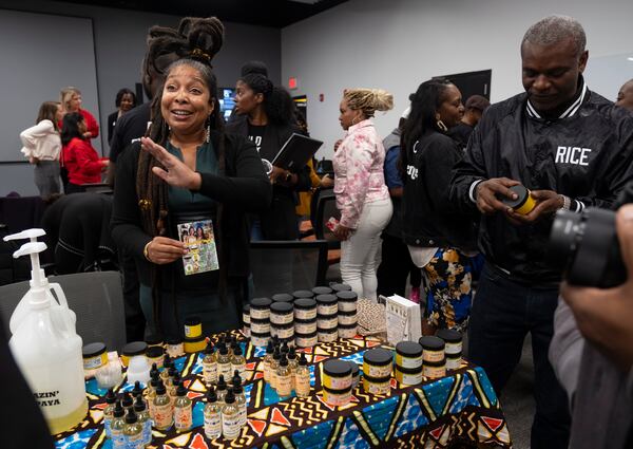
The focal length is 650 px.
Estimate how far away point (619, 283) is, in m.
0.996
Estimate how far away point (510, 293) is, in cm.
206.3
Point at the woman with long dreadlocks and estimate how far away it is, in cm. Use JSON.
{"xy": [188, 195], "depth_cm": 204.0}
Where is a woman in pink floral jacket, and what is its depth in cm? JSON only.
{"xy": [361, 188], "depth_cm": 329.3}
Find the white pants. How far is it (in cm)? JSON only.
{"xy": [365, 248], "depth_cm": 350.6}
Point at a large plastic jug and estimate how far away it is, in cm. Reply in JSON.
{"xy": [49, 350], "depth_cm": 147.2}
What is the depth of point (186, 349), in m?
1.849
